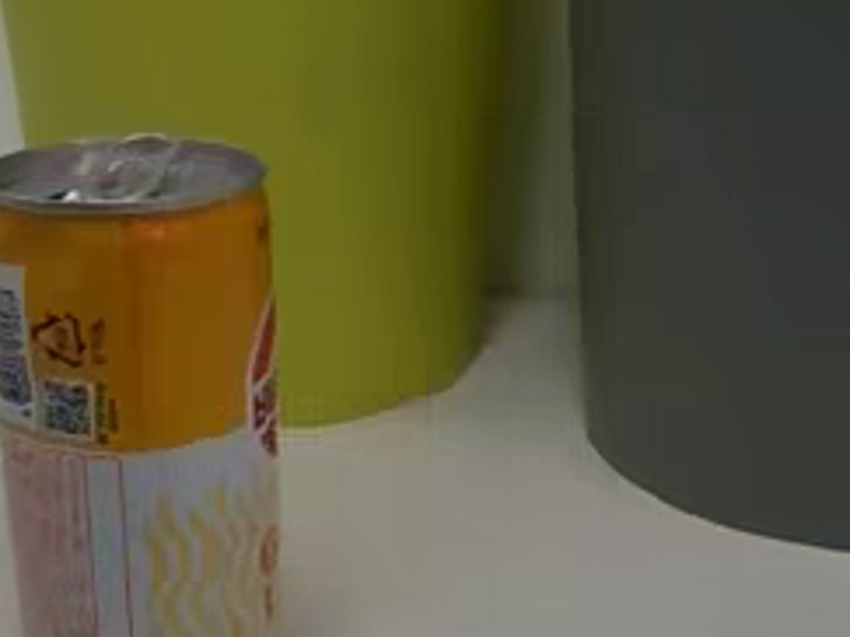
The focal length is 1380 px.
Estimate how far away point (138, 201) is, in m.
0.23
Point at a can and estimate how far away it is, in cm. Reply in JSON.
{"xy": [134, 386], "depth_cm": 23.8}
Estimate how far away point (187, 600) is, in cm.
25.4
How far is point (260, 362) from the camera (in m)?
0.25
